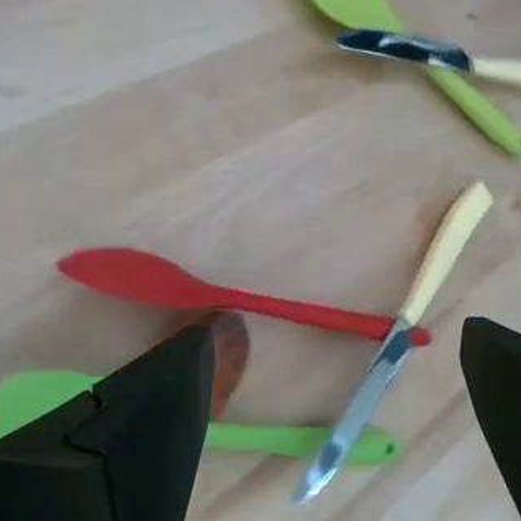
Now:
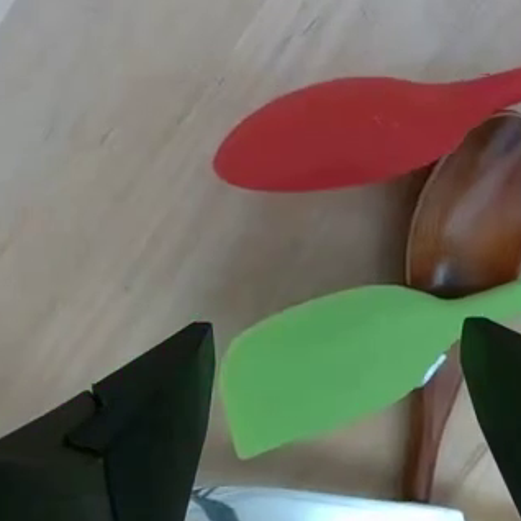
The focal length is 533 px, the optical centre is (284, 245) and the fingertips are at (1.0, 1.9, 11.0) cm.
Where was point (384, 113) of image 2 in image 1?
[163, 277]
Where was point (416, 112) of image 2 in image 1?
[180, 284]
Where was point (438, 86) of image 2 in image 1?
[199, 279]
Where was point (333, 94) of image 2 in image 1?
[143, 257]
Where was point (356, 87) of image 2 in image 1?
[157, 260]
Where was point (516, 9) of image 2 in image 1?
[263, 266]
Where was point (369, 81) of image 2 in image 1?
[166, 261]
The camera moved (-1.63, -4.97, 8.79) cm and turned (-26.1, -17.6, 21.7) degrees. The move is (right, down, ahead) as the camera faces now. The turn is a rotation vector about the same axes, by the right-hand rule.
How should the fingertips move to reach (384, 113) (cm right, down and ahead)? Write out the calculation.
In image 1: (163, 277)
Lens distortion: small
Without the rotation = (163, 277) rotated by (26.1, 17.6, -21.7) degrees = (298, 43)
Disparity in x = 298 - 384 = -86 px
Pixels from centre = 298 - 284 = 14 px
Depth = (focal length × move right - pixels from centre × move ahead) / disparity = (533 × (-1.63) - 14 × 8.79) / (-86) = (-868.79 - 123.06) / (-86) = -991.85 / (-86) = 11.5 cm
Right of the camera = (x - centre x) × depth / focal length = (384 - 284) × 11.5 / 533 = 2.2 cm
Down from the camera = (y - centre y) × depth / focal length = (113 - 245) × 11.5 / 533 = -2.8 cm
Offset = (right, down, depth) - fingertips = (2.2, -2.8, 11.5) - (1.0, 1.9, 11.0) = (1.2, -4.7, 0.5) cm
Is that point where the fingertips would close? no
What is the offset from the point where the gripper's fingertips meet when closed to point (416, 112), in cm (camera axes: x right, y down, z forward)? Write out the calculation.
In image 1: (180, 284)
Lens distortion: small
Without the rotation = (180, 284) rotated by (26.1, 17.6, -21.7) degrees = (317, 42)
Disparity in x = 317 - 416 = -99 px
Pixels from centre = 317 - 284 = 33 px
Depth = (focal length × move right - pixels from centre × move ahead) / disparity = (533 × (-1.63) - 33 × 8.79) / (-99) = (-868.79 - 290.07) / (-99) = -1158.86 / (-99) = 11.7 cm
Right of the camera = (x - centre x) × depth / focal length = (416 - 284) × 11.7 / 533 = 2.9 cm
Down from the camera = (y - centre y) × depth / focal length = (112 - 245) × 11.7 / 533 = -2.9 cm
Offset = (right, down, depth) - fingertips = (2.9, -2.9, 11.7) - (1.0, 1.9, 11.0) = (1.9, -4.8, 0.7) cm
Is that point where the fingertips would close? no
